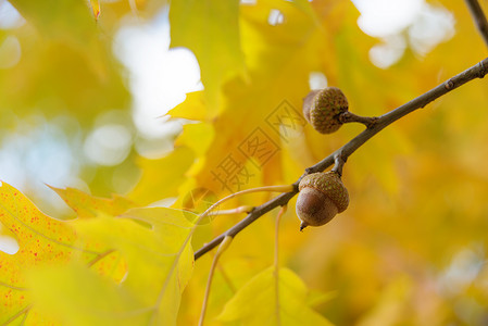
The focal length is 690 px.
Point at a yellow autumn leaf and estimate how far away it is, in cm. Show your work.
Pixel: (94, 203)
Endpoints: (50, 187), (135, 207)
Span in the image = sqrt((135 - 50)**2 + (207 - 187)**2) = 87 px
Actual span ~ 2.9 cm
Depth = focal length * actual span / span in the image = 690 * 2.9 / 87 = 23.0 cm
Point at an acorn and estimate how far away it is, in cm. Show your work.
Pixel: (321, 198)
Endpoints: (300, 229), (337, 174)
Span in the image = sqrt((337 - 300)**2 + (229 - 174)**2) = 66 px
Actual span ~ 1.9 cm
Depth = focal length * actual span / span in the image = 690 * 1.9 / 66 = 19.9 cm
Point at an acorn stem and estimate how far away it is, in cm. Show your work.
Pixel: (358, 118)
Endpoints: (338, 116), (376, 121)
Span in the image = sqrt((376 - 338)**2 + (121 - 116)**2) = 38 px
Actual span ~ 1.2 cm
Depth = focal length * actual span / span in the image = 690 * 1.2 / 38 = 21.8 cm
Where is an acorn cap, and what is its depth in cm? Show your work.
Pixel: (328, 187)
Endpoints: (307, 175), (348, 200)
Span in the image = sqrt((348 - 307)**2 + (200 - 175)**2) = 48 px
Actual span ~ 1.4 cm
Depth = focal length * actual span / span in the image = 690 * 1.4 / 48 = 20.1 cm
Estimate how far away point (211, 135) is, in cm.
26.4
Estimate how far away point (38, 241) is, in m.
0.21
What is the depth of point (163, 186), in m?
0.27
